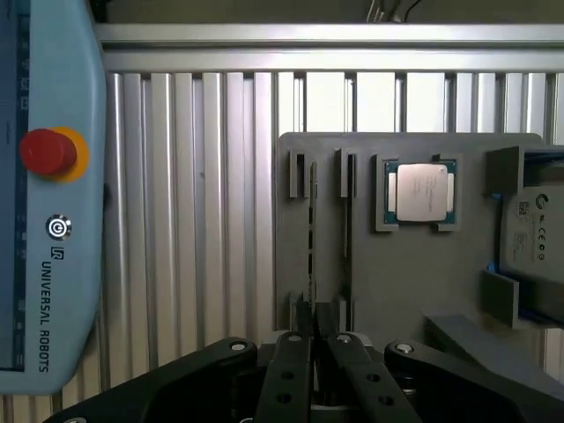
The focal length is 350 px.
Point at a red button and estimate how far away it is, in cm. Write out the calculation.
Location: (48, 153)
Opposite edges: (48, 129), (48, 174)
Size in pixels = 174 − 129 = 45 px
Physical size ≈ 2.8 cm
Depth = focal length × physical size / size in pixels = 350 × 2.8 / 45 = 21.8 cm
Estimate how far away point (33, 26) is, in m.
0.227
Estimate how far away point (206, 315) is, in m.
0.281
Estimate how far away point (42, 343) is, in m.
0.241
